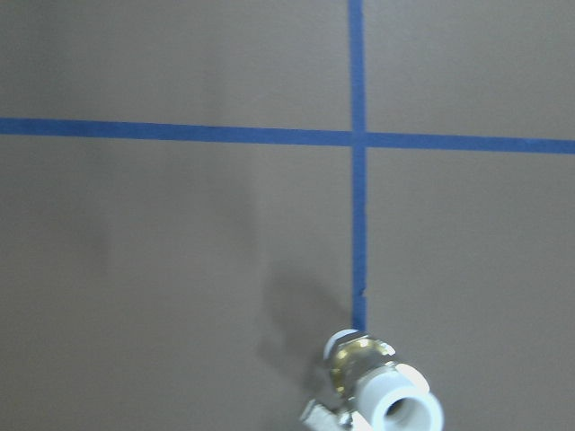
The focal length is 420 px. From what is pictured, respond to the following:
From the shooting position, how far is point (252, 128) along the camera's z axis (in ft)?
0.948

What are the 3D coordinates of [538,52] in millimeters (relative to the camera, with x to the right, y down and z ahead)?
(193, -127, 319)

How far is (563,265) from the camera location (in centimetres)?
32.2

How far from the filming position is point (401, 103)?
304 millimetres

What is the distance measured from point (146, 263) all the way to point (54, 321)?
2.71 inches

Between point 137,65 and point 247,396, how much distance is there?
23.7cm

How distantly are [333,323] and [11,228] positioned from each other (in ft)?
0.732

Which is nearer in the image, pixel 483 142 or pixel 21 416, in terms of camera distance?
pixel 21 416

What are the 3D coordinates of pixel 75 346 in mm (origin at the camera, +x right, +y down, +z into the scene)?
(-139, 85, 273)

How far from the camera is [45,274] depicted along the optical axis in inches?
10.64

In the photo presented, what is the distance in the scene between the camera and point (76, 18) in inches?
10.76

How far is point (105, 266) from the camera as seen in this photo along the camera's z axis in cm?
27.5

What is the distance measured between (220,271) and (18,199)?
0.138 m

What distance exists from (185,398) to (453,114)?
0.278m

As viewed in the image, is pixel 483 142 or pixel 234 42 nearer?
pixel 234 42

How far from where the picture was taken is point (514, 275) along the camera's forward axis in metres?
0.316

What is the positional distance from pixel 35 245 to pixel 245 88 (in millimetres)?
173

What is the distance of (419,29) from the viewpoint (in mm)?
306

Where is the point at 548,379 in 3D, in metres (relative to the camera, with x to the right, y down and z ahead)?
(0.201, 0.125, 0.320)

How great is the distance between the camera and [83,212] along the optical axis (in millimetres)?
273

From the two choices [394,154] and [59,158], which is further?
[394,154]
